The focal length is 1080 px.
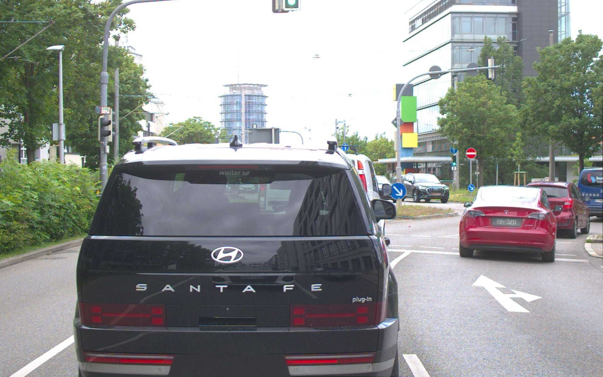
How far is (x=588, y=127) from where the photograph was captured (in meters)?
62.1

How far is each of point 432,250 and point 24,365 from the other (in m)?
14.5

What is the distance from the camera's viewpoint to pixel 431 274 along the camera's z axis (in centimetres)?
1695

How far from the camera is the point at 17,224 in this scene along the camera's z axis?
19.2m

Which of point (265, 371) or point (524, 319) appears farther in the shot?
point (524, 319)

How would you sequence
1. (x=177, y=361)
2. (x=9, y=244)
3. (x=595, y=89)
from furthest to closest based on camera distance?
1. (x=595, y=89)
2. (x=9, y=244)
3. (x=177, y=361)

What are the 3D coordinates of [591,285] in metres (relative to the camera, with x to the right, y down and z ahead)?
(4.41, 1.52, 16.28)

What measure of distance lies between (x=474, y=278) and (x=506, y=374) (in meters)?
8.06

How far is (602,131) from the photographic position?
209ft

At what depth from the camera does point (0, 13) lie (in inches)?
1672

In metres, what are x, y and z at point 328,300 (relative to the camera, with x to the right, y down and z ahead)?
(0.15, 0.57, 5.35)

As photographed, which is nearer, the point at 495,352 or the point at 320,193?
the point at 320,193

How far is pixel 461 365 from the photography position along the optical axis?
866 cm

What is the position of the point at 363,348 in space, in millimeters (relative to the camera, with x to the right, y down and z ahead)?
(328, 831, 5498)

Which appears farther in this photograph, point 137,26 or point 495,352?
point 137,26

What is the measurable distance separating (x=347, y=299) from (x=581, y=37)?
64194 millimetres

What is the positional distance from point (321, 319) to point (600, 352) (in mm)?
4850

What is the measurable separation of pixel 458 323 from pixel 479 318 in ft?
2.41

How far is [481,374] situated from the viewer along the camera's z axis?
27.3ft

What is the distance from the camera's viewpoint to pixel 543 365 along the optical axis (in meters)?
8.76

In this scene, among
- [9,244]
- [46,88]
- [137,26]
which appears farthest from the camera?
[137,26]

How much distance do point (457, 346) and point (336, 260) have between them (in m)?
4.64

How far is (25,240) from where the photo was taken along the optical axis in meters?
19.9
